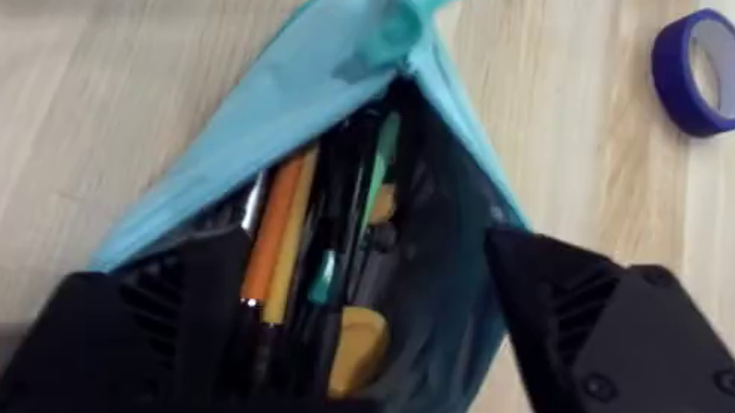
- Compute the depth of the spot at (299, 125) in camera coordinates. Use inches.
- around 8.0 in
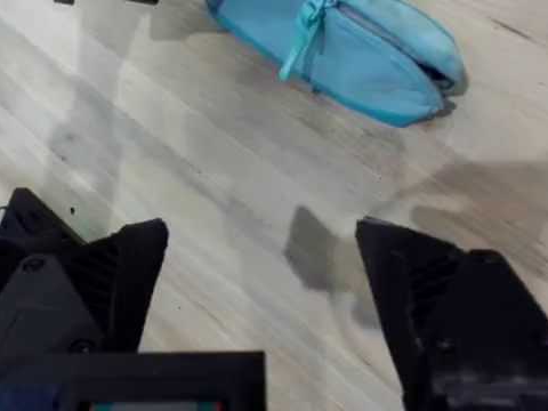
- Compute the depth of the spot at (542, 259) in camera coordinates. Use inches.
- around 12.0 in
